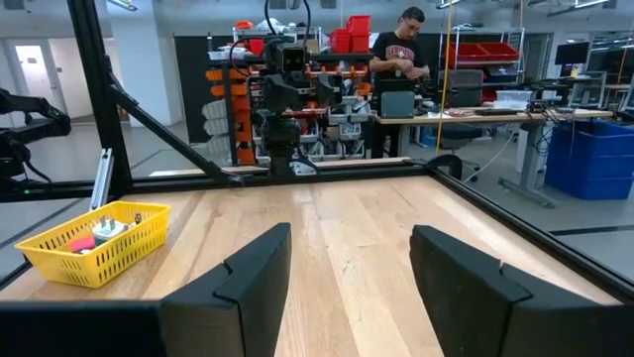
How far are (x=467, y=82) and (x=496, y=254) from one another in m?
2.801

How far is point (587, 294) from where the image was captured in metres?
0.365

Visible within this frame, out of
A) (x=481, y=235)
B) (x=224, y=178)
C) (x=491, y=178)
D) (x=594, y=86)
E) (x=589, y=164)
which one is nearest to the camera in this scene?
(x=481, y=235)

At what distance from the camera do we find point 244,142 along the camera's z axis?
2.766 metres

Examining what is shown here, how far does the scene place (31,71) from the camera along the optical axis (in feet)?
13.802

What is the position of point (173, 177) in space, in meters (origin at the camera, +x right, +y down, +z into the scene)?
(-0.347, -0.010, 0.769)

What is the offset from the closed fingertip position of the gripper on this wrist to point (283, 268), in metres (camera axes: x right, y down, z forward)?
(-0.021, 0.006, -0.017)

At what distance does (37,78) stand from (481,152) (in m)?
5.776

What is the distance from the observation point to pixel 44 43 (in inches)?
165.94

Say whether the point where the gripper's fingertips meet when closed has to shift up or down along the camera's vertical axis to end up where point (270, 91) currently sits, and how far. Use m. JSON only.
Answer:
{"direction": "up", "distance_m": 0.170}

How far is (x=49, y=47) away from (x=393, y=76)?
4.646 metres

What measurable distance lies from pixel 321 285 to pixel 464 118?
2314mm

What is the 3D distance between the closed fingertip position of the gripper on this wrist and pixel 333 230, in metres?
0.428

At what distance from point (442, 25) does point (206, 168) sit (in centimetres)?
492.3

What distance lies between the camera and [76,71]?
446.6 cm

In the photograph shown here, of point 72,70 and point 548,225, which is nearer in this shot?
point 548,225

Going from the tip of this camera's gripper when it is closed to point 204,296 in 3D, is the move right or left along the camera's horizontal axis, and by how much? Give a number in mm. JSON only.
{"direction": "left", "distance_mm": 32}

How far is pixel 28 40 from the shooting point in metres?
4.144

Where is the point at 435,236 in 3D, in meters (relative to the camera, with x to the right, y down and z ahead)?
(0.034, 0.016, 0.093)

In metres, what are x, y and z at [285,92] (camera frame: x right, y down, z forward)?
(-0.055, -0.147, 0.538)

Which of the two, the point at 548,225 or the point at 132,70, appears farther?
the point at 132,70

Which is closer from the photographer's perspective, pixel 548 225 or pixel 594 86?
pixel 548 225

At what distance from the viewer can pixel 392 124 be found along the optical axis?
2.529m

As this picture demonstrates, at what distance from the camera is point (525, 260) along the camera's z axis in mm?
433

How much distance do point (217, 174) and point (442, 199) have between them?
0.489 metres

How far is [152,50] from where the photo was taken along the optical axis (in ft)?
15.211

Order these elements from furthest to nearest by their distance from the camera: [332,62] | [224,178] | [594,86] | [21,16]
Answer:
[594,86], [21,16], [332,62], [224,178]
